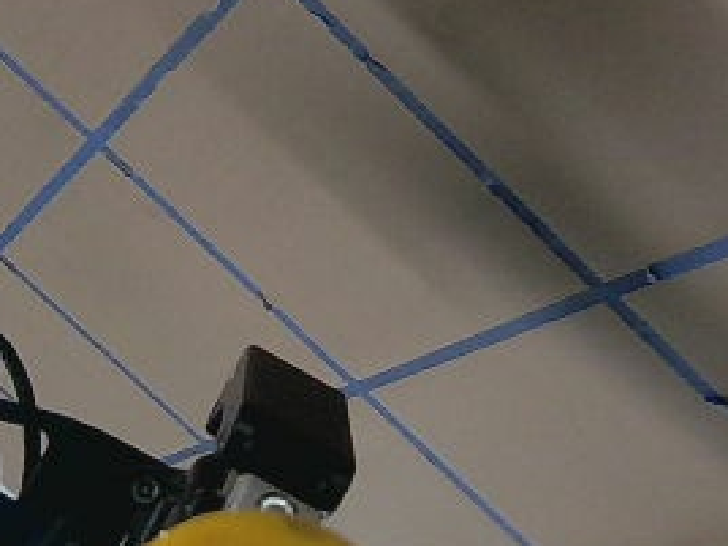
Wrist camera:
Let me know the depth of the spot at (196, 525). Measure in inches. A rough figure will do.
6 inches
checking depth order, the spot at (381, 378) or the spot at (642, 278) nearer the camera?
the spot at (642, 278)
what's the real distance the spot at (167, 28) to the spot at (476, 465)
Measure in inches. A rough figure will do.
14 inches
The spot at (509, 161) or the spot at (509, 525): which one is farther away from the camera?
the spot at (509, 525)
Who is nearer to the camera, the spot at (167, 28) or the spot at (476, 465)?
the spot at (167, 28)
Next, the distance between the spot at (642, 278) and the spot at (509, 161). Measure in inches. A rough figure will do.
3 inches
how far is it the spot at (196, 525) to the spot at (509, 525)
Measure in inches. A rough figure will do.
29 inches
